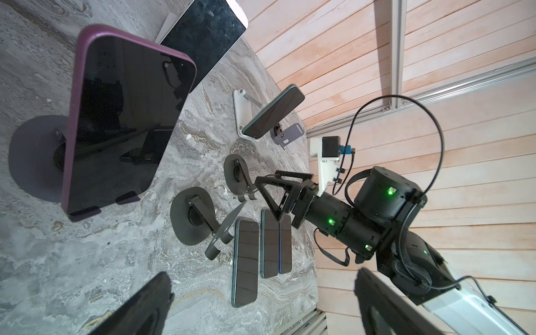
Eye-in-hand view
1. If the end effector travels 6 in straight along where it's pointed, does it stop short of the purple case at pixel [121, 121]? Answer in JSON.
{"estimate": false}
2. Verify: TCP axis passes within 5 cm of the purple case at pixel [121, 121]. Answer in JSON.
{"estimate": false}
